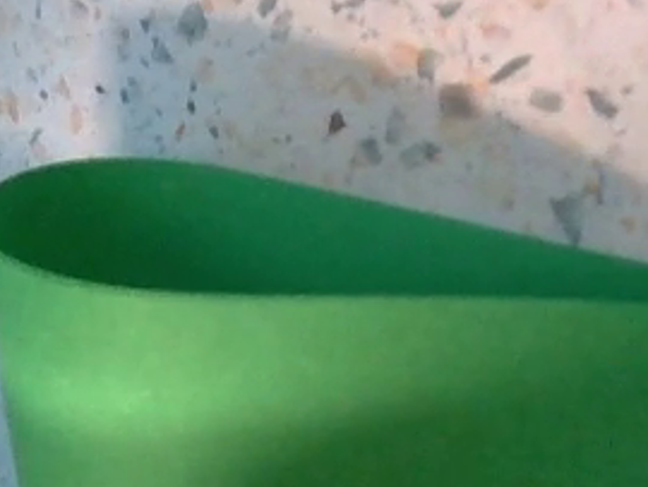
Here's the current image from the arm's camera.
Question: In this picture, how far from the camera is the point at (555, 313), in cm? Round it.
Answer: Around 7 cm

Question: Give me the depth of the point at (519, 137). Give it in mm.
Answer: Around 71 mm

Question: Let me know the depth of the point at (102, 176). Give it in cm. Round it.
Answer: Around 9 cm

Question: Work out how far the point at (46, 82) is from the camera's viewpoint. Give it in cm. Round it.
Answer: Around 10 cm

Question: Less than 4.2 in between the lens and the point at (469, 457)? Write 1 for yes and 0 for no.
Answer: 1

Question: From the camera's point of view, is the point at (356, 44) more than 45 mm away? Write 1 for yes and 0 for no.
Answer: 1

